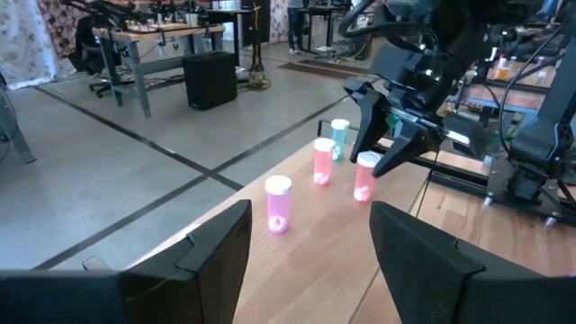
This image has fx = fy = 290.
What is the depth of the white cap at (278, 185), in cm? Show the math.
Actual size: about 2.6 cm
Edges: (265, 185), (291, 185)
Apparent size = 291 - 265 = 26 px
Distance from the camera = focal length * actual size / apparent size = 290 * 2.6 / 26 = 29.0 cm
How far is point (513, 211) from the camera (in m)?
0.60
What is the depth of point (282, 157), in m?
2.49
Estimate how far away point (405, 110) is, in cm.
34.3
